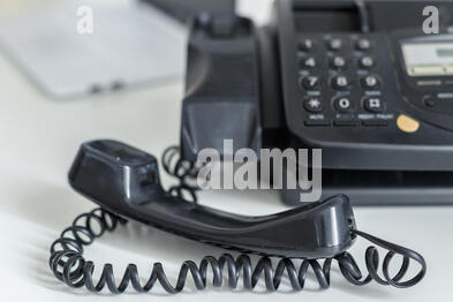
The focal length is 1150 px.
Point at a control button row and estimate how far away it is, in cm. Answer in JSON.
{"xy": [347, 122], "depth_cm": 93.4}
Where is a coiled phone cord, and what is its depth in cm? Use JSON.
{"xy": [198, 272], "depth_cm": 86.6}
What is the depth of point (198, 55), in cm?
103.5
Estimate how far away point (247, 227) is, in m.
0.88
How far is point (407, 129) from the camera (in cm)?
93.3
